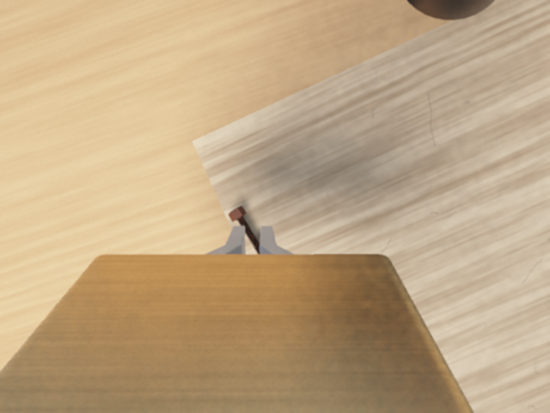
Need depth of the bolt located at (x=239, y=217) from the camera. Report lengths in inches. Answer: 8.7 inches
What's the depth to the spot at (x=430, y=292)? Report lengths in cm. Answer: 22.7 centimeters
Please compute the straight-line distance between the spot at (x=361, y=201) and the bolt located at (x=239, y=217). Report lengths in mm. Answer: 78 millimeters
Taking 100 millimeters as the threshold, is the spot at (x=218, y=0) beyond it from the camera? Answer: Yes
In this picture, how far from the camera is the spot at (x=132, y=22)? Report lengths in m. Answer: 0.235 meters
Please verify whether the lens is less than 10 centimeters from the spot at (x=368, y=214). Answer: No
